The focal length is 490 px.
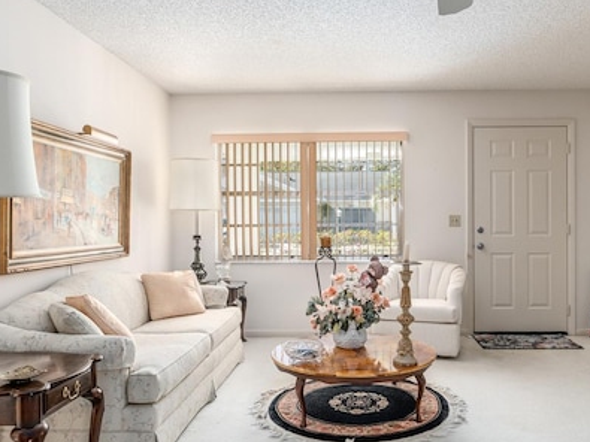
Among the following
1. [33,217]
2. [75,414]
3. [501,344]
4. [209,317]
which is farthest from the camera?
[501,344]

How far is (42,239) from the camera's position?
303cm

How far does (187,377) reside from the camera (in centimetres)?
282

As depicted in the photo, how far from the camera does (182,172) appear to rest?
464 cm

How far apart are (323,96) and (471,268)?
2.29m

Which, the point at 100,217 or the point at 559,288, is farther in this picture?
the point at 559,288

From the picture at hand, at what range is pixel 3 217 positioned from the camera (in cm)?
271

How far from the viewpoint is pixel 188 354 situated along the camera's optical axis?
9.16 ft

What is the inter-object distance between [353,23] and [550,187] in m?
2.84

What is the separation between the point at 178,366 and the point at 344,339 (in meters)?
0.99

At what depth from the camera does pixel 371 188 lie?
16.4ft

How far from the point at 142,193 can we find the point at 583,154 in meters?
4.26

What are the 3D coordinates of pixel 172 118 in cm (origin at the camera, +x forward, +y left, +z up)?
(519, 124, 105)

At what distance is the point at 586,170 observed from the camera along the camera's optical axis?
4733 millimetres

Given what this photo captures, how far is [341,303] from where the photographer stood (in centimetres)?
296

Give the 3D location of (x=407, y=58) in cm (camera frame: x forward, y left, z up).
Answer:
(391, -90, 130)

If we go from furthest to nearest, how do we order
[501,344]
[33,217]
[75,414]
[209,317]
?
[501,344]
[209,317]
[33,217]
[75,414]

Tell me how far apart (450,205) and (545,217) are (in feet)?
3.15

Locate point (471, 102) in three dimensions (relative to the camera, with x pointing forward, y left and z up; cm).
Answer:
(486, -178, 120)

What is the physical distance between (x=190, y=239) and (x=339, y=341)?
102 inches

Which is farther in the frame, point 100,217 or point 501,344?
point 501,344

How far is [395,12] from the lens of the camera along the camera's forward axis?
3.05 metres

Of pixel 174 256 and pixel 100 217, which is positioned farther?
pixel 174 256
